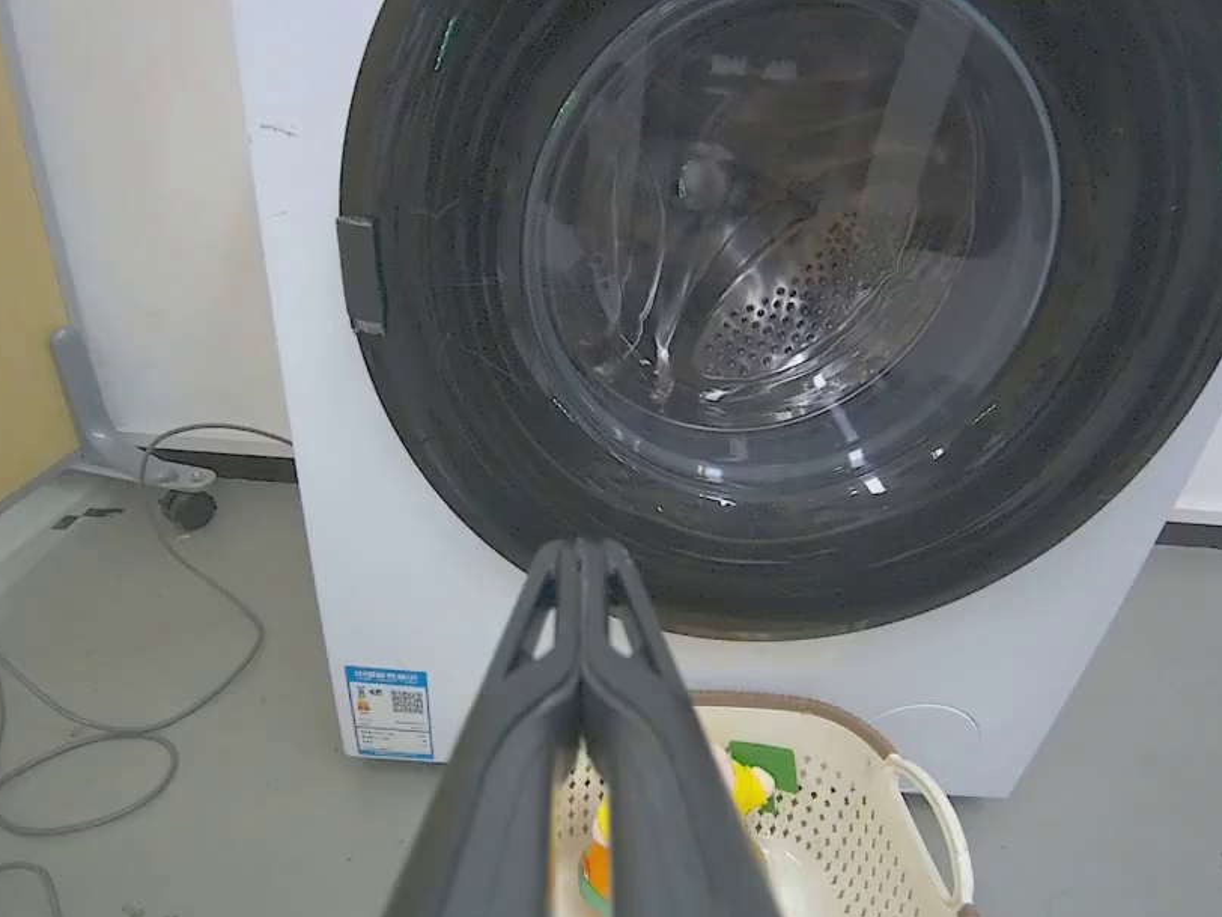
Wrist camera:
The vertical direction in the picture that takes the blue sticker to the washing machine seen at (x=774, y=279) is up.
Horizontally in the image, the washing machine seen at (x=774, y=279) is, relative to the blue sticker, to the right.
